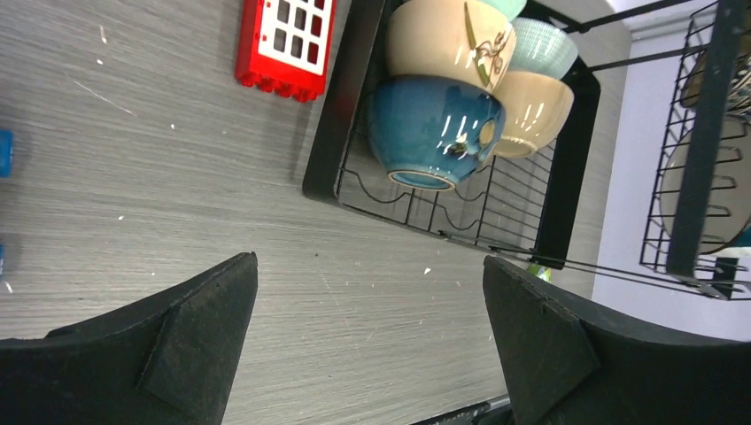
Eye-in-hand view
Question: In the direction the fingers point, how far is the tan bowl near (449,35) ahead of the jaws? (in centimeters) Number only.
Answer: 20.7

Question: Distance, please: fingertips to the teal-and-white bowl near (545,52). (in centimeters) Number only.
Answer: 34.7

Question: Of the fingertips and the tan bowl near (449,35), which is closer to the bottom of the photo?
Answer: the fingertips

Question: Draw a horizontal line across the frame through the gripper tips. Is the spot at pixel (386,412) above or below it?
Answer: below

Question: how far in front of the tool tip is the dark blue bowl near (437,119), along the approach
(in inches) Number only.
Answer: 6.0

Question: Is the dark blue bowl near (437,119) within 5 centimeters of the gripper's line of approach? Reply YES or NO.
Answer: NO

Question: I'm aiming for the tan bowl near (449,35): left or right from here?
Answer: right

